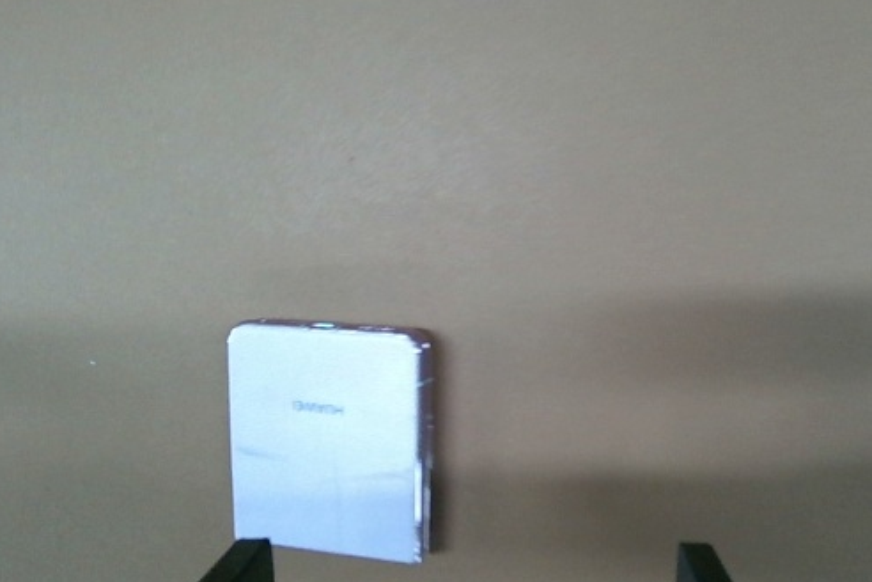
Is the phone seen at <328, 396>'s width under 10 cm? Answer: Yes
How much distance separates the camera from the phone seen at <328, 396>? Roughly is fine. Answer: It's 24 cm away.
